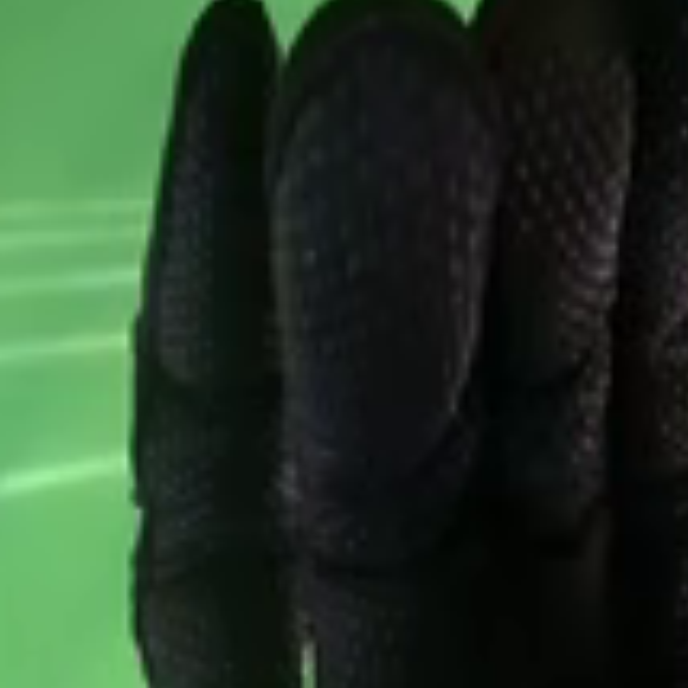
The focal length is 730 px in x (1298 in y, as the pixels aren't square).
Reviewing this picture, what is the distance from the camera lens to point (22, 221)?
1104mm

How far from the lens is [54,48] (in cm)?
108.6

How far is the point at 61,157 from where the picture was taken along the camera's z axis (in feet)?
3.63

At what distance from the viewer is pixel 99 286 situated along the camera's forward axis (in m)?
1.14
